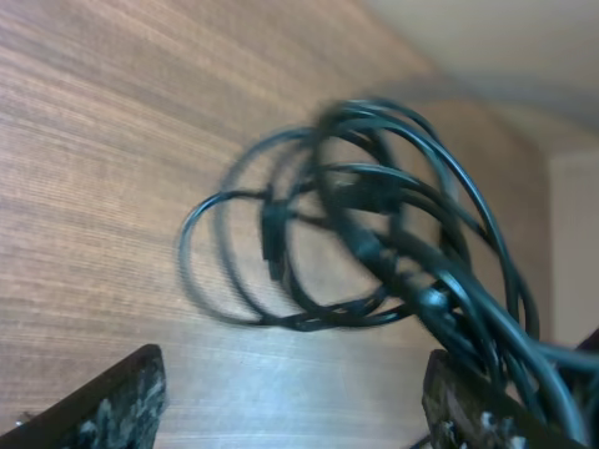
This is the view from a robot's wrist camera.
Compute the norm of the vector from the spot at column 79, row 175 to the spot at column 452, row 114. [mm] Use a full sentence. Going straight from the spot at column 79, row 175 to the spot at column 452, row 114 covers 506 mm.
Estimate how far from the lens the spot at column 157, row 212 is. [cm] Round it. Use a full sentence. Along the camera's viewing axis, the spot at column 157, row 212 is 30 cm out.
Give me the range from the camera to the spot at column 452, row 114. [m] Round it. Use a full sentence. The spot at column 452, row 114 lies at roughly 0.59 m from the camera.
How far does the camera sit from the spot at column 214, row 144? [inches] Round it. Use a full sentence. Relative to the camera, the spot at column 214, row 144 sits at a depth of 13 in.
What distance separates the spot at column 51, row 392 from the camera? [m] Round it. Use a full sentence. Measured from the camera, the spot at column 51, row 392 is 0.25 m away.
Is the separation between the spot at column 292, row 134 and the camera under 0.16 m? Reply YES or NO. NO
